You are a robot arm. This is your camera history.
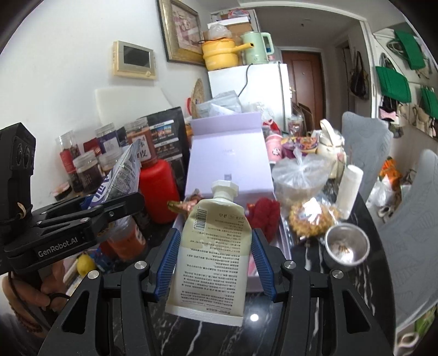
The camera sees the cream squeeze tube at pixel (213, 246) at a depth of 4.1 inches.
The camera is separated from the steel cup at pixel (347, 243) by 9.8 inches.
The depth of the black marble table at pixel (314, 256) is 10.7 inches.
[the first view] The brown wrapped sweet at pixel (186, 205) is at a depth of 13.6 inches.
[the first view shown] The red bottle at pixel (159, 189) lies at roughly 15.1 inches from the camera.
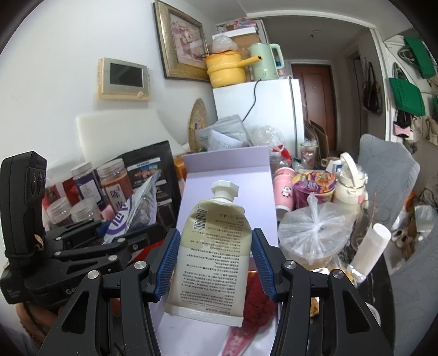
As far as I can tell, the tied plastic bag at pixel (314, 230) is 10.5 inches from the camera.
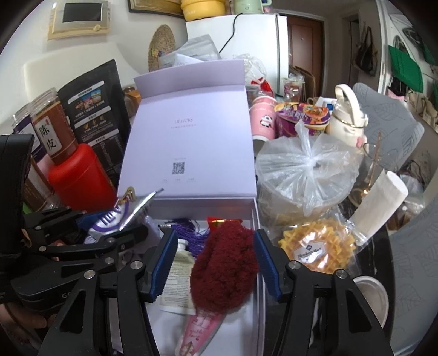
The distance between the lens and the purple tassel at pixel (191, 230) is 9.8 inches.
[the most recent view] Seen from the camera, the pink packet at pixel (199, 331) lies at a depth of 5.6 inches.
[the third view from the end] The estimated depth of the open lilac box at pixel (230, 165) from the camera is 17.6 inches.
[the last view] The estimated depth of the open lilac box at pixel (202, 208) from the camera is 9.6 inches.
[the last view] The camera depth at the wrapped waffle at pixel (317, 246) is 6.6 inches.
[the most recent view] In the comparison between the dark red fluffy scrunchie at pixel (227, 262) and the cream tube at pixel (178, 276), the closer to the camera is the dark red fluffy scrunchie.
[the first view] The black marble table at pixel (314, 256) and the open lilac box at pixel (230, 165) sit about 12.1 inches from each other.
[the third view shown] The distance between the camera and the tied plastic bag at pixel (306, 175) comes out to 7.4 inches.
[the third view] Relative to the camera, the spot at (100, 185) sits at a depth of 9.2 inches.
